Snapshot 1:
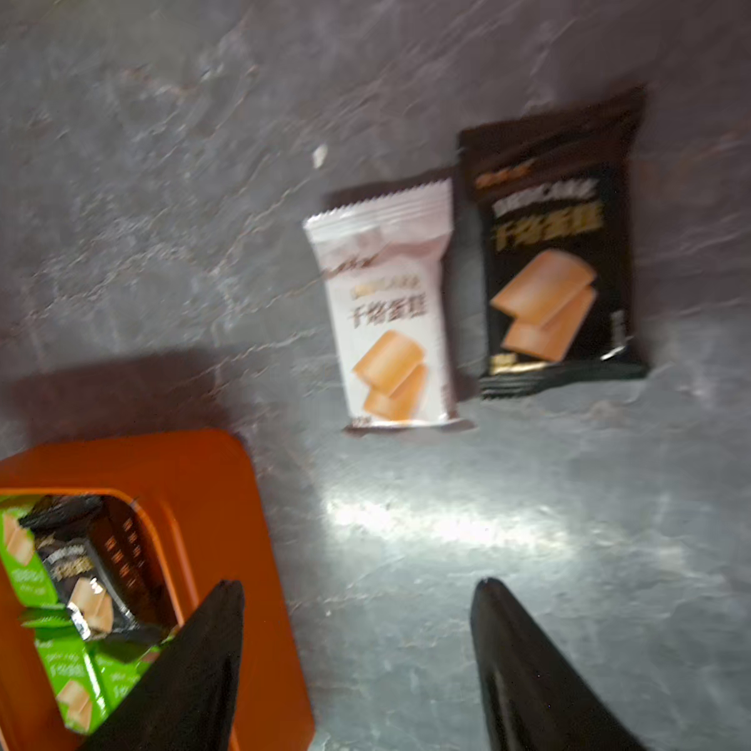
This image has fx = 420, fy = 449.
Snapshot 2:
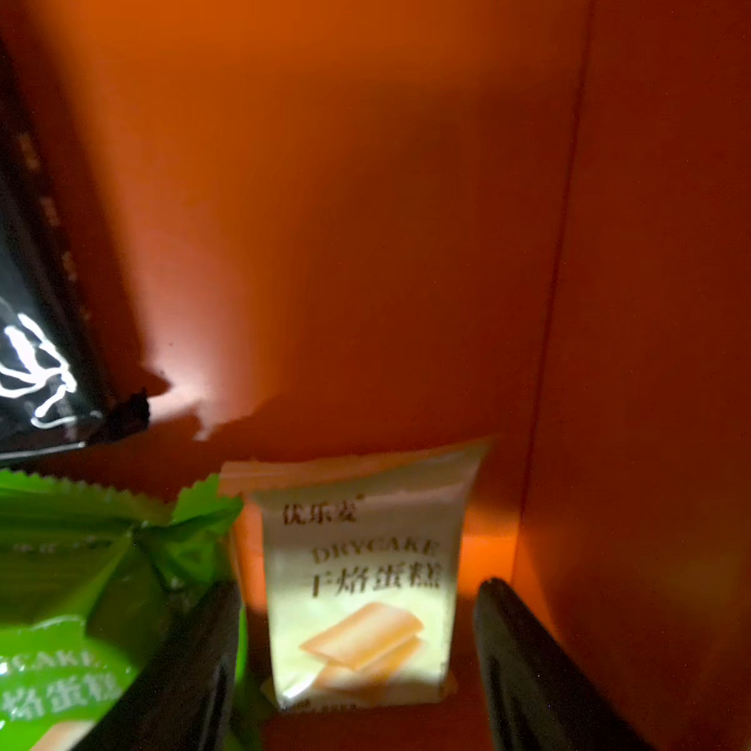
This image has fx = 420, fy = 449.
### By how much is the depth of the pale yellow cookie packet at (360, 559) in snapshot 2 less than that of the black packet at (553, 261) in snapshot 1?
41 millimeters

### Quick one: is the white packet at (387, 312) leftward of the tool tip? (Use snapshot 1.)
nope

